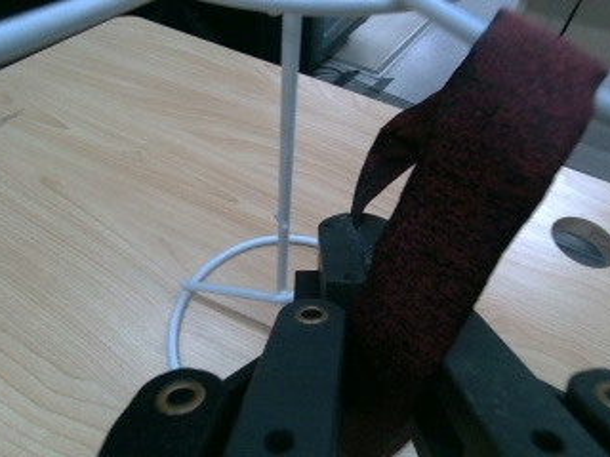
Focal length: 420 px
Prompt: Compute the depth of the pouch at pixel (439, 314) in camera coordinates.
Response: I can't tell, because I don't see any pouch.

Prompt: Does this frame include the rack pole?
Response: Yes

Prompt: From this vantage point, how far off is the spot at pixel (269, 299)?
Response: 9.2 inches

